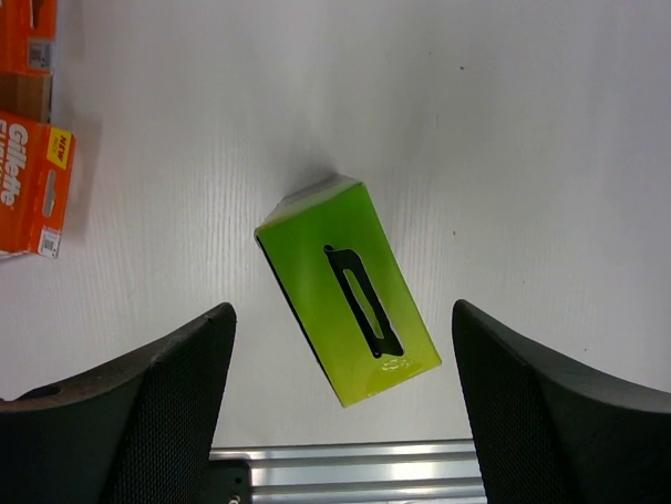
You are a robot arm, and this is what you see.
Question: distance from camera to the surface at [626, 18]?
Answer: 14.0in

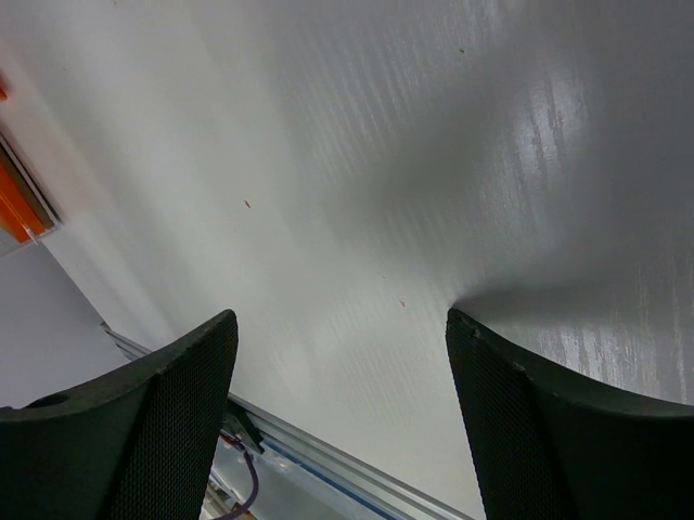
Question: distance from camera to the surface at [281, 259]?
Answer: 7.8in

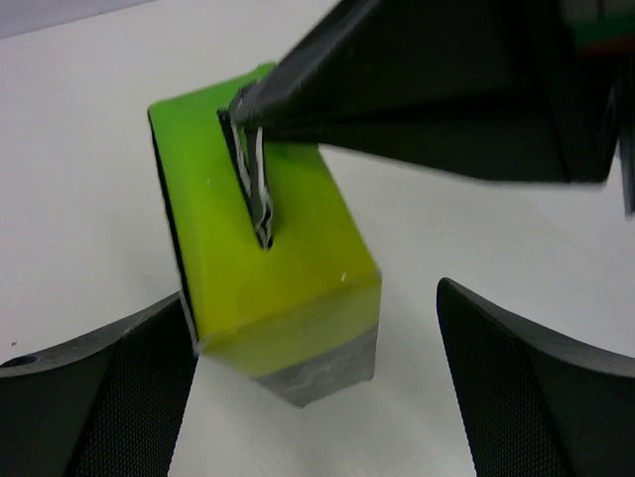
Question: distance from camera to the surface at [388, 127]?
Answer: 3.1in

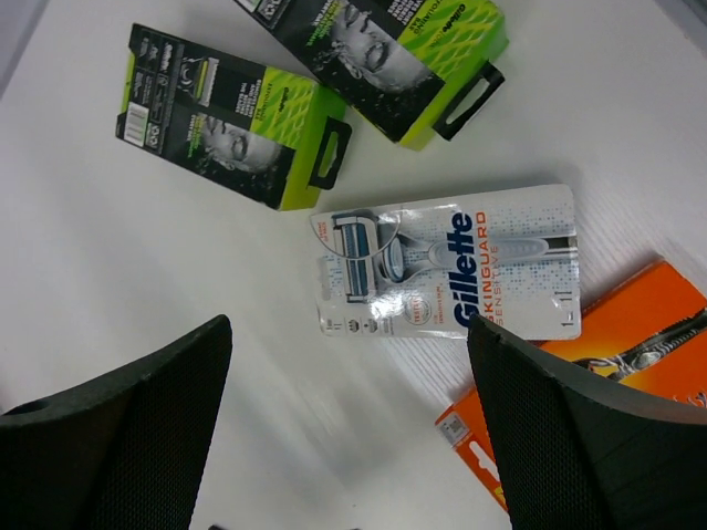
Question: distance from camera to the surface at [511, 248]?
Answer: 11.6in

